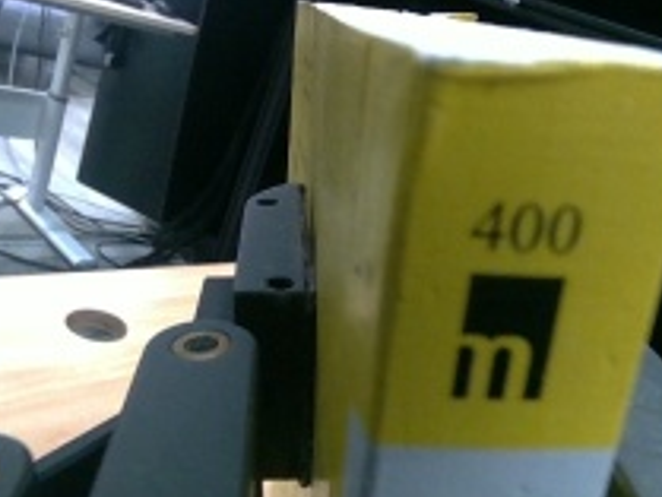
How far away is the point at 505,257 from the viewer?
1.85 inches

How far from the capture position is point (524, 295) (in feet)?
0.159

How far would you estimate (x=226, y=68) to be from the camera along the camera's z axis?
1802mm

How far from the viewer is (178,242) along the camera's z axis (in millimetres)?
2081

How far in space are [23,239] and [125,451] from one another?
2.166 m

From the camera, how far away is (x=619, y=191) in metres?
0.046

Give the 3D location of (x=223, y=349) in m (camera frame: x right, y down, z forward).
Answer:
(-0.012, 0.011, 0.077)

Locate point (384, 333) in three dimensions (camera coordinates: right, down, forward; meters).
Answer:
(0.004, 0.006, 0.049)

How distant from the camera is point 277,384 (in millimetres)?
89

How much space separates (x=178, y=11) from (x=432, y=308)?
1969 mm

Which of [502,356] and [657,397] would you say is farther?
[657,397]

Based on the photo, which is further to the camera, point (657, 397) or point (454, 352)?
point (657, 397)

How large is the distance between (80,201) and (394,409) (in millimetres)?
2452

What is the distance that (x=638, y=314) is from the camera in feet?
0.163

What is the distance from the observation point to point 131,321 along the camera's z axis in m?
0.573

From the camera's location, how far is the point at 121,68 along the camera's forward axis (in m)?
2.078

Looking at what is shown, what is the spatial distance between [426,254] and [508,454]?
18 mm

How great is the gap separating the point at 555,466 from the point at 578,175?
0.024 metres

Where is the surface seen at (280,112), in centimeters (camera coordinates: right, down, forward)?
(-12.7, -34.1, 172.5)
